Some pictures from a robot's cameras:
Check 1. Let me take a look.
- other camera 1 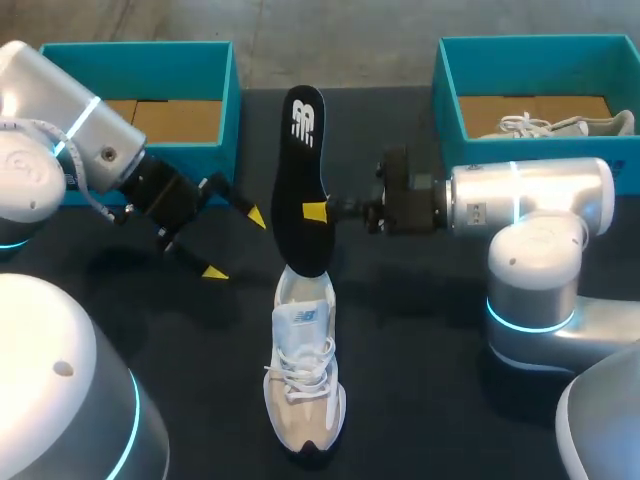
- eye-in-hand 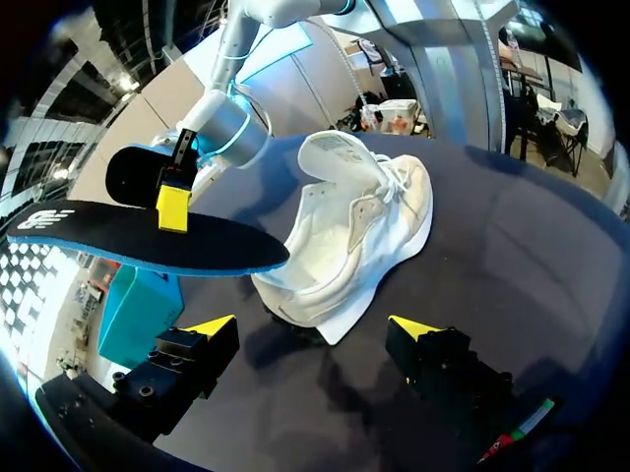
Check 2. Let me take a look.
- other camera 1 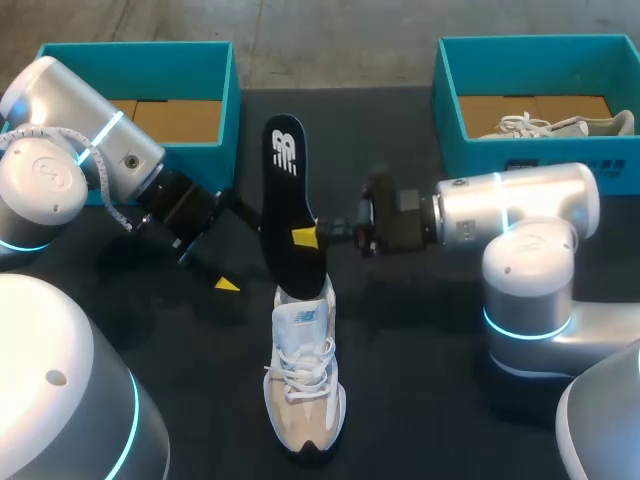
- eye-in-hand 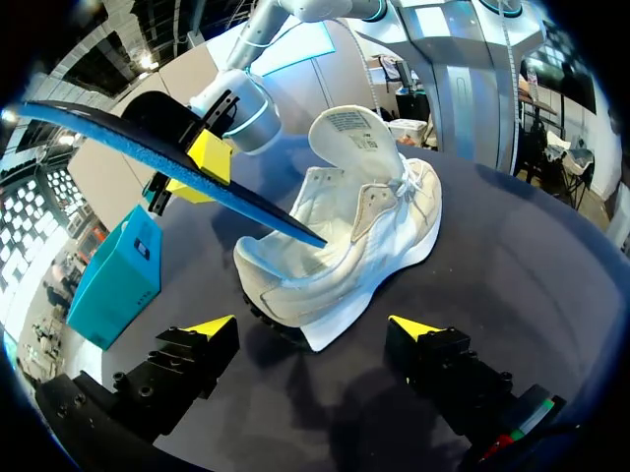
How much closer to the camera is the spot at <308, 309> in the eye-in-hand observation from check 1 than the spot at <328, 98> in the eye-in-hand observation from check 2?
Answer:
1.842m.
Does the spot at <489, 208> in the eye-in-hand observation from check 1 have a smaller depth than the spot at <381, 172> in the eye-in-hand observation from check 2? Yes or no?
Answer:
No.
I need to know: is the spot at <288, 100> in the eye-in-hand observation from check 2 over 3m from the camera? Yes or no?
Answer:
No.
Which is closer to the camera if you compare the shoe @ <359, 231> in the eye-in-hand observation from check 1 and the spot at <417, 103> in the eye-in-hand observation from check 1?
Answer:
The shoe @ <359, 231> in the eye-in-hand observation from check 1.
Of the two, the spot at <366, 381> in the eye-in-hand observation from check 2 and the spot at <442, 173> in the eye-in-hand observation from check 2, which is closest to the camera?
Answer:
The spot at <366, 381> in the eye-in-hand observation from check 2.
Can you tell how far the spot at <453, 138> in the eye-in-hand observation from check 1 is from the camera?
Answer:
0.542m.
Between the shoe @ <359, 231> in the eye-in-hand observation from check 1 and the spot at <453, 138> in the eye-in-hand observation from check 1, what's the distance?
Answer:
0.675m.
